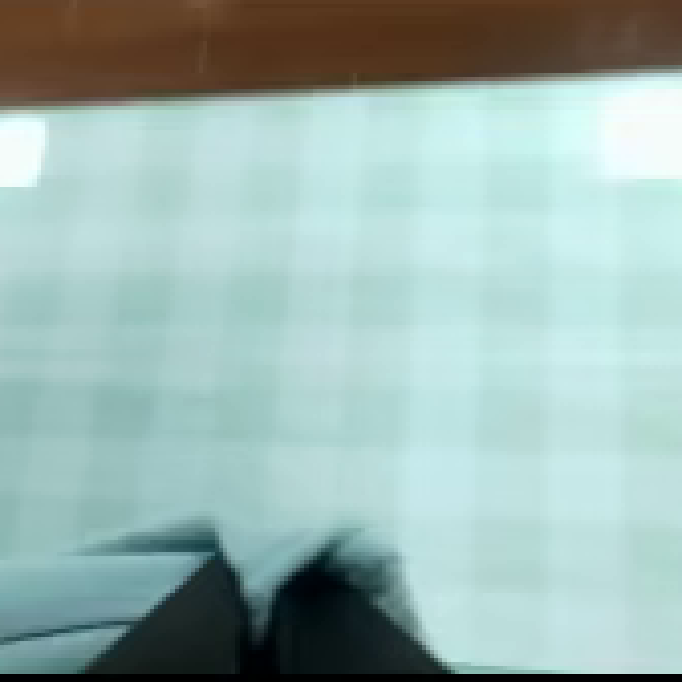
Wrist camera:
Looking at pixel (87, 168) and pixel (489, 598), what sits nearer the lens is pixel (489, 598).
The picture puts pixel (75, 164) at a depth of 65 cm.
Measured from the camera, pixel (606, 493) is 52 cm away.
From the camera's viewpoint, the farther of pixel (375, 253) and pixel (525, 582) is pixel (375, 253).
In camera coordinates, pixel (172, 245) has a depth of 62 cm.
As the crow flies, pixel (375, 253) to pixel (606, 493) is 20 cm.
